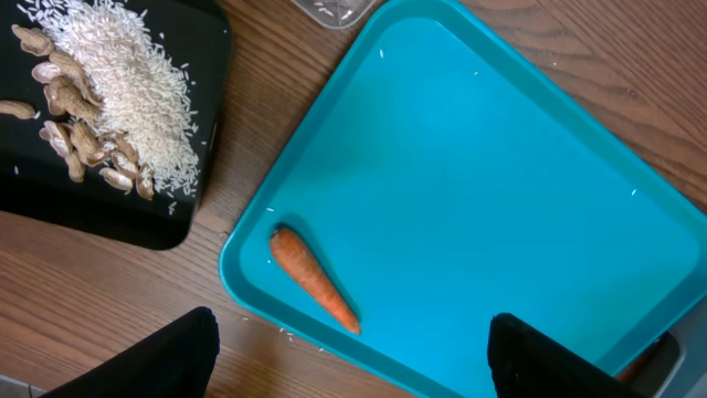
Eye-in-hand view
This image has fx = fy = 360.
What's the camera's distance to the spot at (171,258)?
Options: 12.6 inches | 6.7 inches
12.6 inches

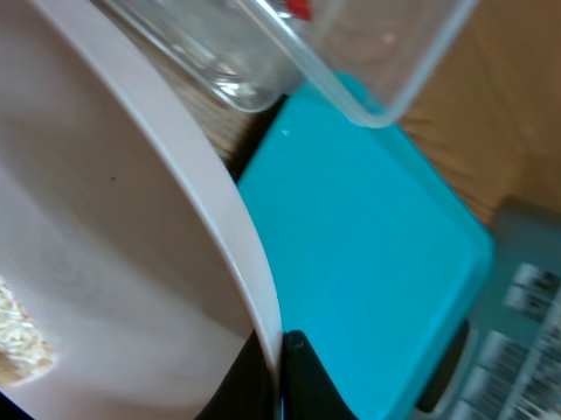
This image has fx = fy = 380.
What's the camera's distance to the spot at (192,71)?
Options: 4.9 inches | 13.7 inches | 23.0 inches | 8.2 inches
8.2 inches

